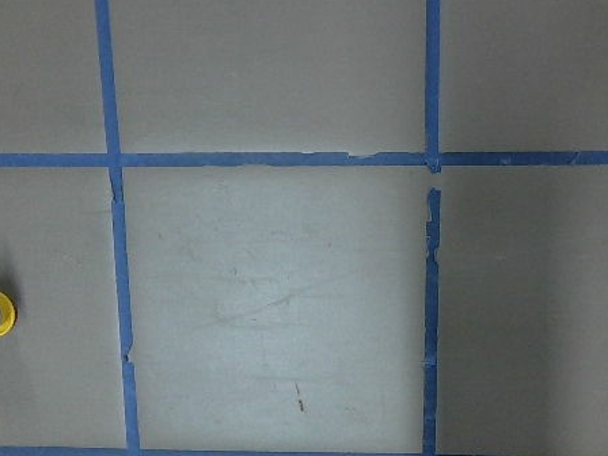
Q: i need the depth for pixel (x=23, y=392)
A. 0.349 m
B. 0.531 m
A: B
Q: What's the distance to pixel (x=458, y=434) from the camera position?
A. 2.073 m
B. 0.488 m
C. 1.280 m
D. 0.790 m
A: B
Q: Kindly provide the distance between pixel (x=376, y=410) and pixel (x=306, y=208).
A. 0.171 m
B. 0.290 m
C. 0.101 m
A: A
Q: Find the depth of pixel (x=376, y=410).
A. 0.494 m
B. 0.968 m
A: A
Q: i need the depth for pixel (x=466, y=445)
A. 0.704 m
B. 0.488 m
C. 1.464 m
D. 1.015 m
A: B
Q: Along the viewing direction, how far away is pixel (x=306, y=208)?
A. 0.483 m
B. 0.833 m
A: A
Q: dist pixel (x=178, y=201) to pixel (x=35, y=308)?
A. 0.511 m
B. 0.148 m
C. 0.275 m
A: B
